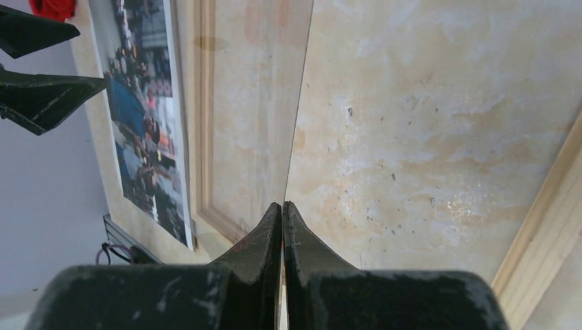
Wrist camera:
Query: For this photo, is the spot at (48,34) or the spot at (449,236) closer to the camera? Tell me briefly.
Result: The spot at (449,236).
Query: How far does the spot at (163,249) lie from the point of view of this shot (m)? Tell me briefly.
Result: Looks like 0.553 m.
Query: Can you tell me which is farther away, the spot at (416,178) or the spot at (177,45)? Tell me briefly.
Result: The spot at (177,45), by depth.
Query: Given 0.2 m, is the spot at (272,81) nearer the camera than that? True or false?
Result: false
Query: Camera-to-spot at (406,149) range (m)? Tell me briefly.
Result: The spot at (406,149) sits about 0.198 m away.
